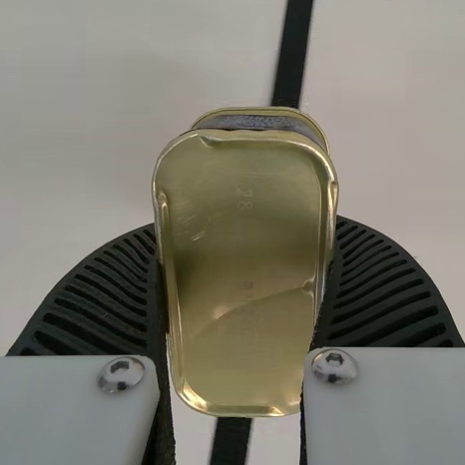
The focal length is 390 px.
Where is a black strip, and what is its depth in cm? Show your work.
Position in the image: (291, 61)
Opposite edges: (282, 44), (306, 47)
Span in pixels = √((306 − 282)² + (47 − 44)²) = 24 px
Physical span ≈ 2.1 cm
Depth = focal length × physical span / span in pixels = 390 × 2.1 / 24 = 34.1 cm
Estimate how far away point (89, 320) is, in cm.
8.1
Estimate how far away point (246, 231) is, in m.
0.099
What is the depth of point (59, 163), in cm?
29.0
